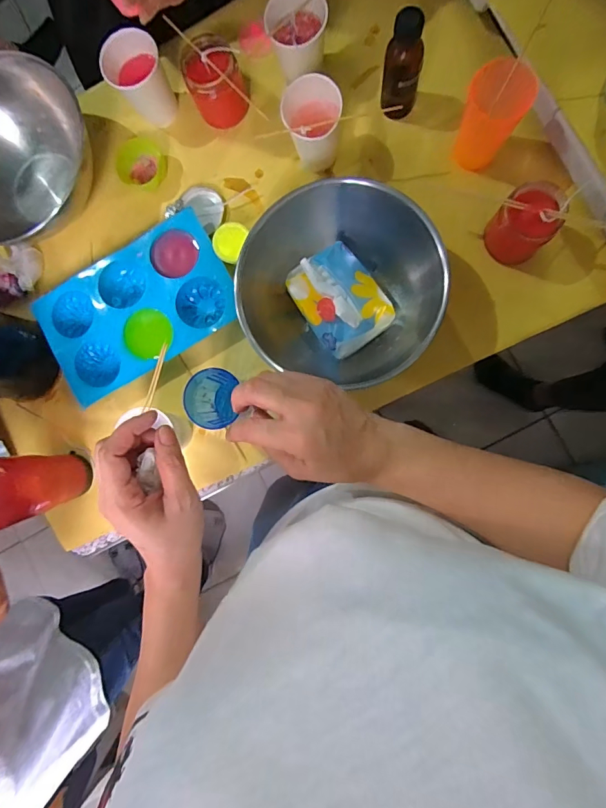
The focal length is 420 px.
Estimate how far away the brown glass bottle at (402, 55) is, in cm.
49.4
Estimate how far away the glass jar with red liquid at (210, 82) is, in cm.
53.7
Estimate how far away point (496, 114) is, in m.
0.457
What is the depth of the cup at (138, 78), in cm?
55.2
